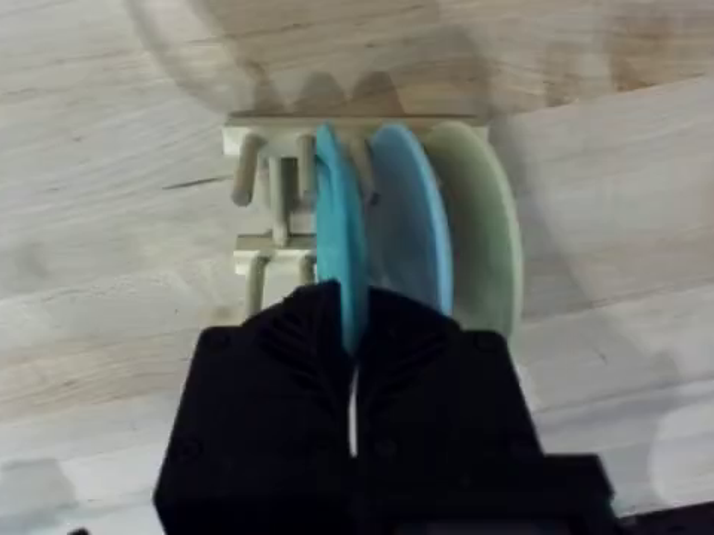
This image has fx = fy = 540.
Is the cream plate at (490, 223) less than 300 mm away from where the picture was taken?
Yep
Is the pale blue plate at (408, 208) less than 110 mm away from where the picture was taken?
Nope
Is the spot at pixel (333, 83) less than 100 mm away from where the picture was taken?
Nope
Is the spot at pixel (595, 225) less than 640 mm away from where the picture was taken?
Yep
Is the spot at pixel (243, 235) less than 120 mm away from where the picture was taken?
Nope
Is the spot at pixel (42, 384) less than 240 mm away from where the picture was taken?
Nope
